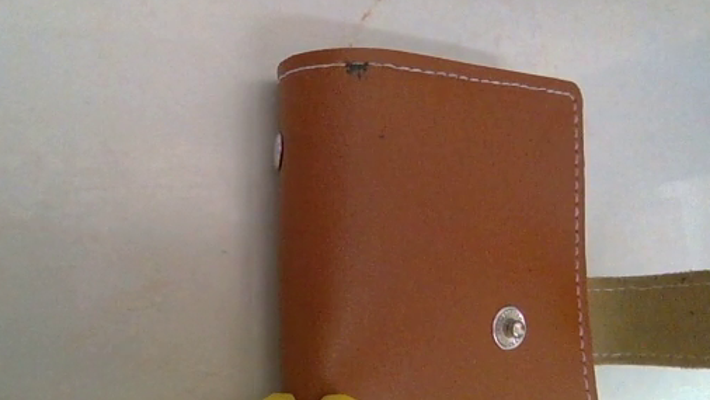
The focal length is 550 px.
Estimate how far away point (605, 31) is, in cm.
16.5
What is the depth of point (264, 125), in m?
0.103
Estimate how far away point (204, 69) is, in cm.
9.8
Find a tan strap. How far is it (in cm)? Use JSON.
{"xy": [671, 320], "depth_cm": 11.2}
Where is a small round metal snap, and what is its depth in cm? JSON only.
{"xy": [510, 329], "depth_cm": 11.0}
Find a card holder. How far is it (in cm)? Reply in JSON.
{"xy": [439, 309], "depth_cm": 10.2}
